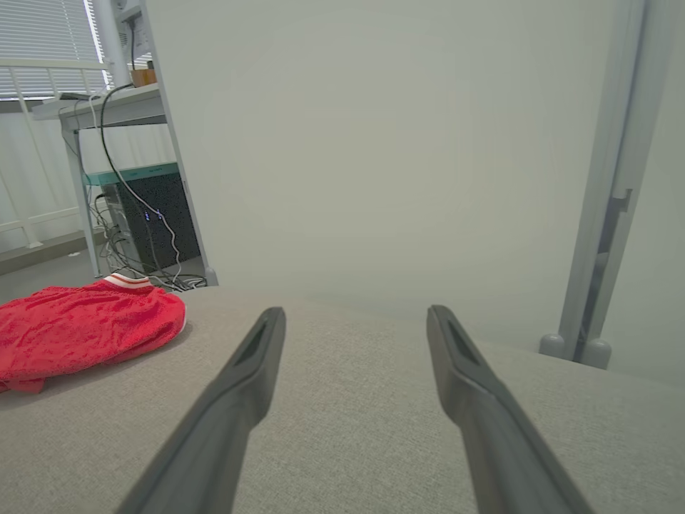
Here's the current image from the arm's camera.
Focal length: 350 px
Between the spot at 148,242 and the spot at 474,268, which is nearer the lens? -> The spot at 474,268
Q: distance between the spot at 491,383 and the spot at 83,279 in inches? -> 79.7 inches
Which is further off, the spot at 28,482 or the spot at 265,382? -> The spot at 28,482
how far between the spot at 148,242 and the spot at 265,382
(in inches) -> 73.4 inches
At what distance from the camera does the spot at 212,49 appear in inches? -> 32.5 inches
